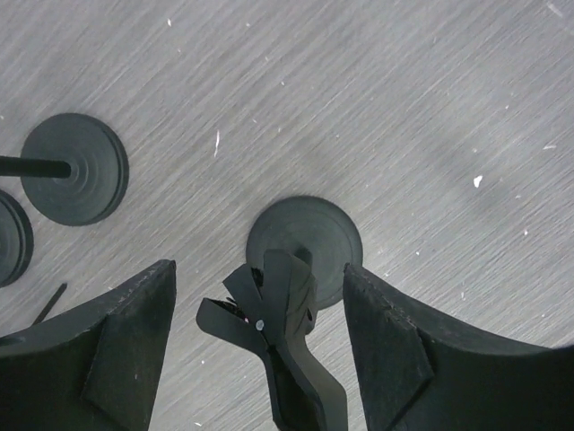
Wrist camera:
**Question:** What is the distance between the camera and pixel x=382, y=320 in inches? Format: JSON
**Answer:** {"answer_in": 3.8}

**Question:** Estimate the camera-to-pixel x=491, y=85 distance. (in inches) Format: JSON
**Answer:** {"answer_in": 13.7}

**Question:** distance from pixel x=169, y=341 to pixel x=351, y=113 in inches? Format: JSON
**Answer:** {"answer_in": 11.4}

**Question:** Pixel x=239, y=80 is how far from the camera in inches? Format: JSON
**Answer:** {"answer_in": 14.2}

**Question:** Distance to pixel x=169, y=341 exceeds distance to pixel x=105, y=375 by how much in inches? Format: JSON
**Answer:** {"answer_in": 12.3}

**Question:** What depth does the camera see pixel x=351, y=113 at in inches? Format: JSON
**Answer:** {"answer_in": 14.1}

